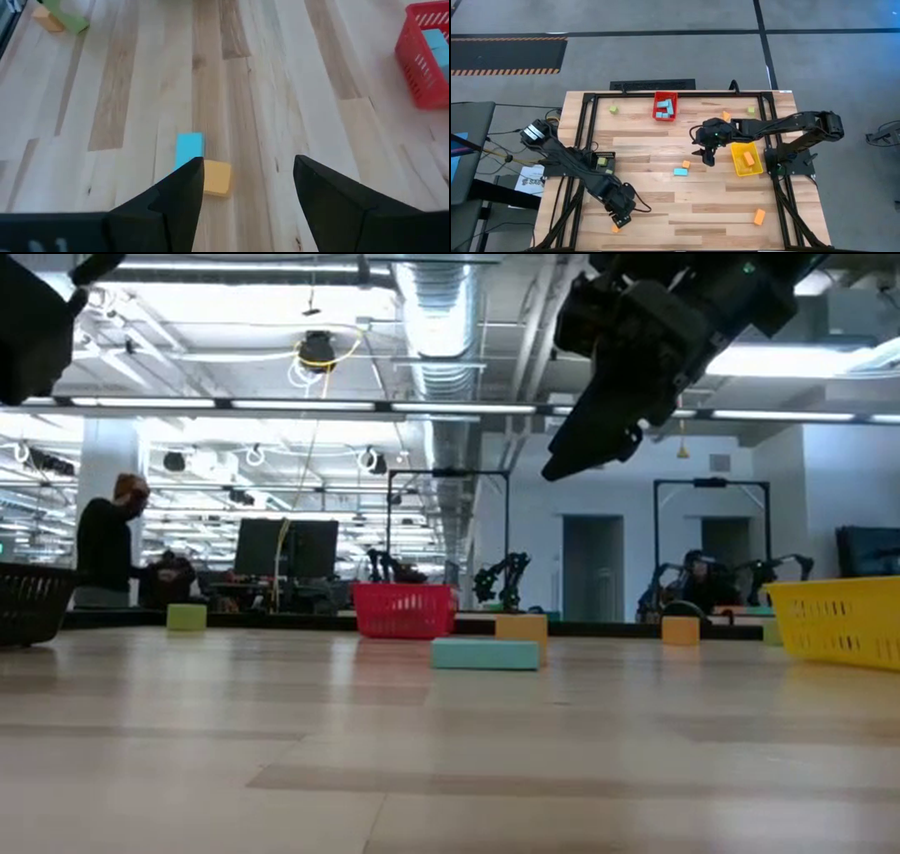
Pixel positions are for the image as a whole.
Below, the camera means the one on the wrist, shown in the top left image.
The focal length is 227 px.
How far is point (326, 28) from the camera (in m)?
0.315
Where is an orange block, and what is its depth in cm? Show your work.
Position in the image: (215, 178)
Opposite edges: (218, 161), (218, 195)
Size in pixels = 195 - 161 = 34 px
Actual size ≈ 3.2 cm
Distance = focal length · actual size / size in pixels = 227 · 3.2 / 34 = 21.4 cm
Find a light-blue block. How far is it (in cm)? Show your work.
Position in the image: (187, 148)
Opposite edges: (176, 151), (203, 151)
Size in pixels = 203 - 176 = 27 px
Actual size ≈ 3.0 cm
Distance = focal length · actual size / size in pixels = 227 · 3.0 / 27 = 25.2 cm
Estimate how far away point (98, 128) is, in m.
0.291
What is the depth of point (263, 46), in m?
0.315
